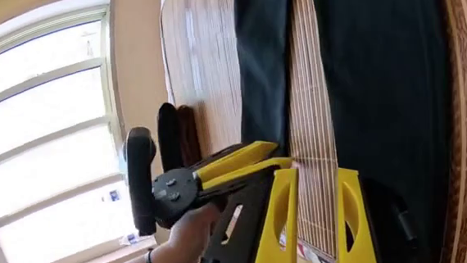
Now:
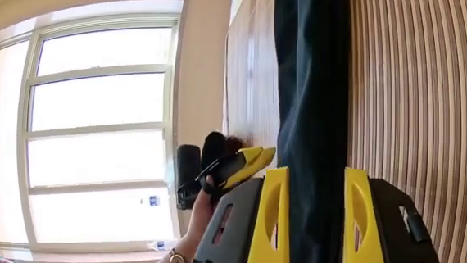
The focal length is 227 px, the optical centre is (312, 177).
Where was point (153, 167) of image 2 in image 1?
[106, 163]
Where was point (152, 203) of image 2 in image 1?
[114, 198]
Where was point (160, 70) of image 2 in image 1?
[95, 64]
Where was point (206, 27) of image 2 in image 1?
[136, 13]
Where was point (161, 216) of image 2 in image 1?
[126, 210]
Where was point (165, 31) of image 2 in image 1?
[94, 24]
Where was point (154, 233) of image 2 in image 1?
[120, 230]
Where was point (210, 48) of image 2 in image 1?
[142, 33]
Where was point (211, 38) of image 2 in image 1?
[143, 23]
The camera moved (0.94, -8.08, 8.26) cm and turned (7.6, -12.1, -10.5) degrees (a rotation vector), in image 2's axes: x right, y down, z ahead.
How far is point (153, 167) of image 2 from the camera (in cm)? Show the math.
Match in image 1: (106, 163)
Lens distortion: too large to triangulate
Depth ≈ 136.5 cm
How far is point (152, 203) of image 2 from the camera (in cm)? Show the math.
Match in image 1: (114, 198)
Lens distortion: too large to triangulate
Depth ≈ 135.7 cm
